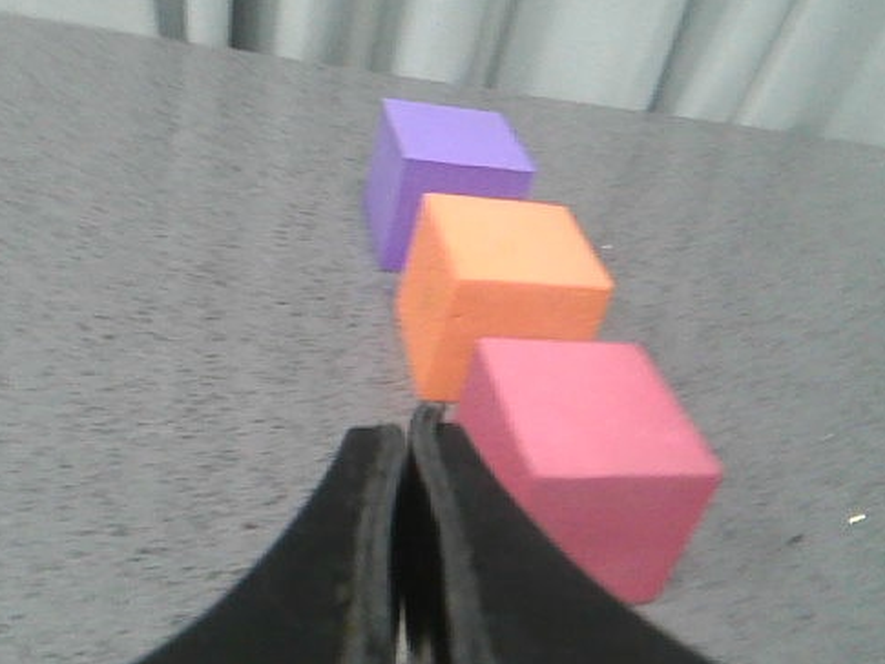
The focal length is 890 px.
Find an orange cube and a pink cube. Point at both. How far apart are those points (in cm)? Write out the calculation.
Orange cube: pixel (497, 267), depth ≈ 32.4 cm
Pink cube: pixel (577, 425), depth ≈ 26.1 cm
Difference across the image ≈ 5.0 cm
Depth difference = 32.4 - 26.1 = 6.3 cm
Distance = sqrt(difference across the image^2 + depth difference^2) = sqrt(5.0^2 + 6.3^2) = 8.0 cm
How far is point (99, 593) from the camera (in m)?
0.252
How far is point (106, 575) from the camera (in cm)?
25.7
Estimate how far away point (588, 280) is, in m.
0.329
